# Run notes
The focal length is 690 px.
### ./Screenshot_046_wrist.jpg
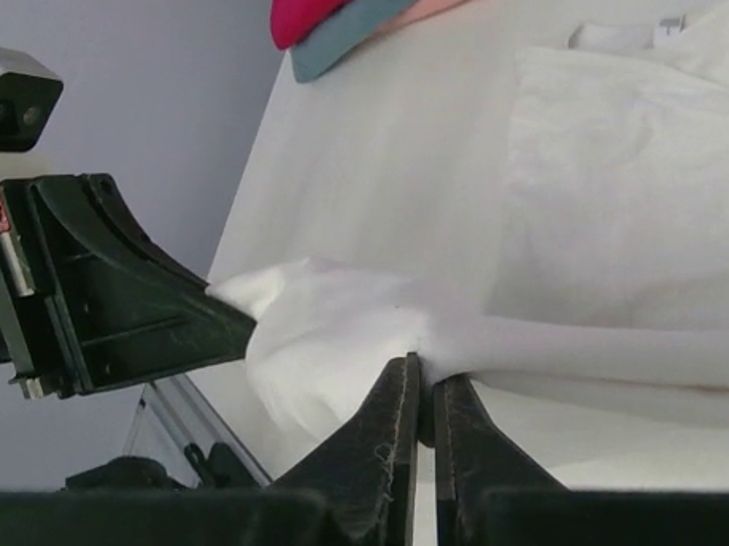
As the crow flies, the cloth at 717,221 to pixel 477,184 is 179 mm.
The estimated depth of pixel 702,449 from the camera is 305 mm.
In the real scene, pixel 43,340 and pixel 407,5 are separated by 377 mm, point to point.
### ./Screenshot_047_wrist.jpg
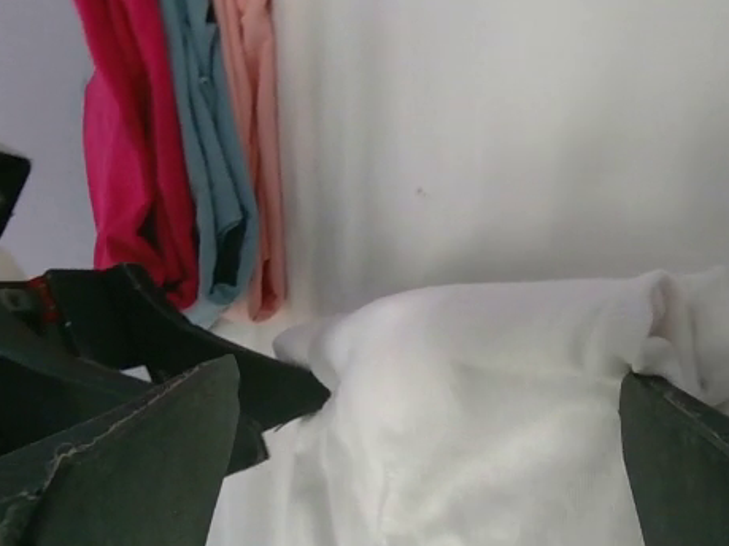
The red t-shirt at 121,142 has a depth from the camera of 384 mm.
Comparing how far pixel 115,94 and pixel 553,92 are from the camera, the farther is pixel 115,94.
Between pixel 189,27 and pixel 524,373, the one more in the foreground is pixel 524,373.
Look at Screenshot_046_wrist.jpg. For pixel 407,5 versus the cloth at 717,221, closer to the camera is the cloth at 717,221.
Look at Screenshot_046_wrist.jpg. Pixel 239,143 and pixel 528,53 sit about 443 mm from each other.
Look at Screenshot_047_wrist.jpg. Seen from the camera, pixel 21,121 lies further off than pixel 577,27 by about 472 mm.
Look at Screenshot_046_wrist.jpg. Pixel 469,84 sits 506 mm from the camera.
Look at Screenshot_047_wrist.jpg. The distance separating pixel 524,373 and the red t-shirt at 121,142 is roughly 282 mm.
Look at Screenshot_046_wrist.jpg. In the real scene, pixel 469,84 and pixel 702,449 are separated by 310 mm, point to point.
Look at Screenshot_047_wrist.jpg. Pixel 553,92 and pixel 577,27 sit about 17 mm from each other.
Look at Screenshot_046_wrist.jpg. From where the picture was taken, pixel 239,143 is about 826 mm away.
